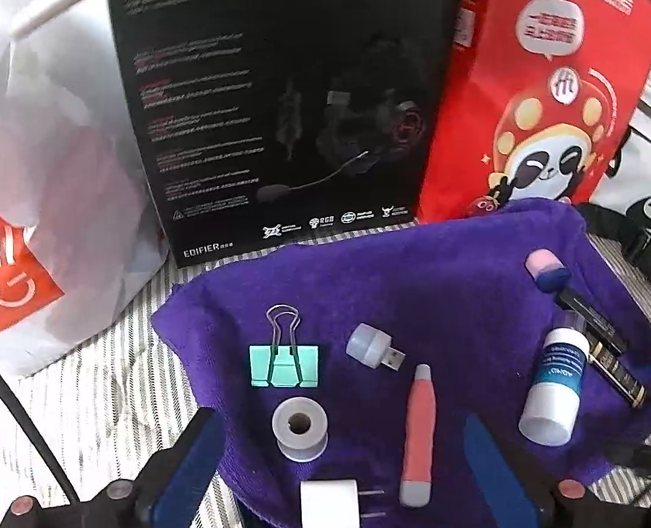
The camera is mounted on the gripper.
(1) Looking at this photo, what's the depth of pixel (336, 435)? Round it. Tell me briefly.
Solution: About 20 centimeters.
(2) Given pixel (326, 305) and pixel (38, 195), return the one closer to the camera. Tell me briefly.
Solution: It's pixel (38, 195).
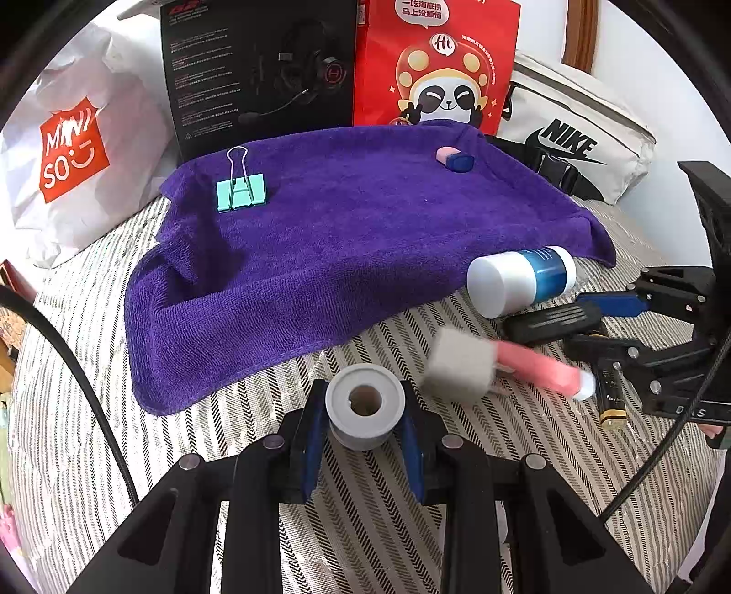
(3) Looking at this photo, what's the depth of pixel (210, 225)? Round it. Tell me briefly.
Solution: About 18 centimeters.
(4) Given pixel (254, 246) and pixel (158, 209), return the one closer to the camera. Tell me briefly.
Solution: It's pixel (254, 246).
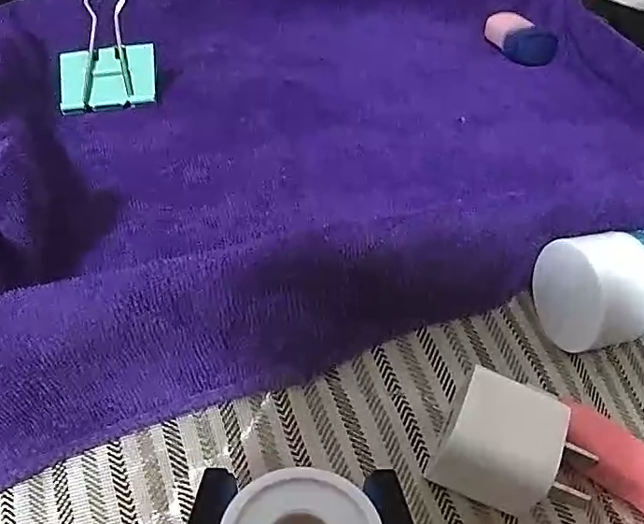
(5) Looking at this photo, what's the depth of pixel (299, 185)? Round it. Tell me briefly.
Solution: About 21 centimeters.
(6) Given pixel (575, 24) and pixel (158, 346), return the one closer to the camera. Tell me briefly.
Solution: It's pixel (158, 346).
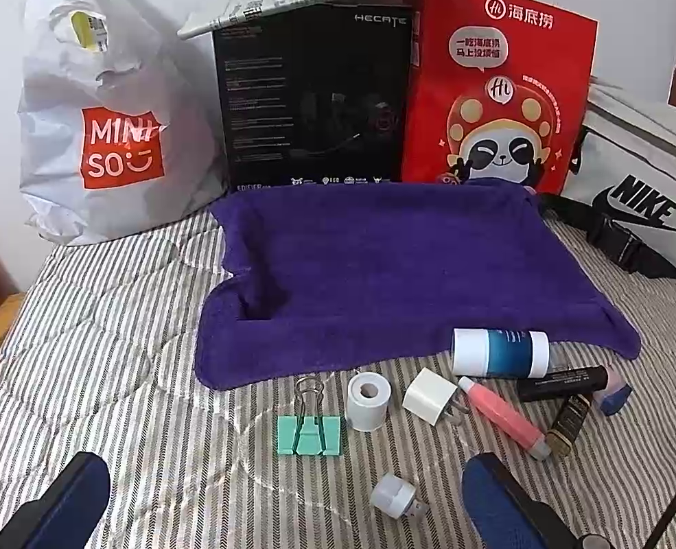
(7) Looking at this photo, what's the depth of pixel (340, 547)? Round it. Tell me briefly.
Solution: About 21 centimeters.
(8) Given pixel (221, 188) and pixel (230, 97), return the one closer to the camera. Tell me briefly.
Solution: It's pixel (230, 97).
